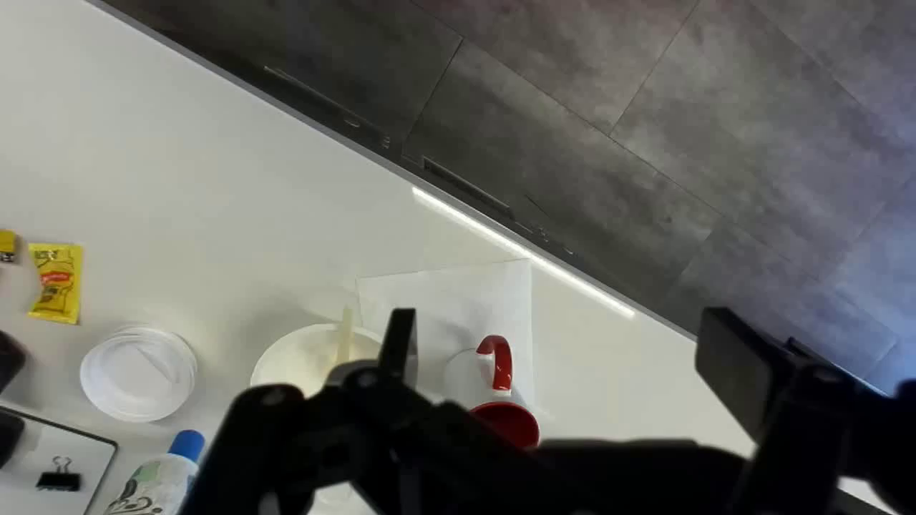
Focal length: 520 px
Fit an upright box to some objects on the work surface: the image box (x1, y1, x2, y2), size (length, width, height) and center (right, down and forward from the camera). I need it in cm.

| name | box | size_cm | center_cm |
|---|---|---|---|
| white plastic lid | [80, 326, 196, 422] | [10.4, 9.5, 2.0] | [-30.5, 11.3, 51.5] |

